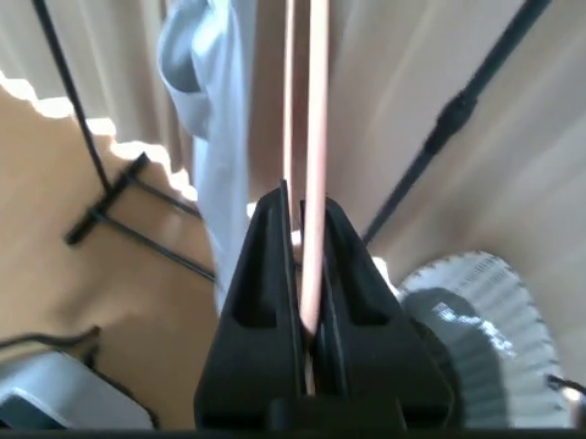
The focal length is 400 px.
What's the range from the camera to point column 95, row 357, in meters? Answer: 0.955 meters from the camera.
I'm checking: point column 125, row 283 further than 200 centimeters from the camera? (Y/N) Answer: N.
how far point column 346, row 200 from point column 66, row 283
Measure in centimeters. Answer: It comes to 77.3 centimeters.
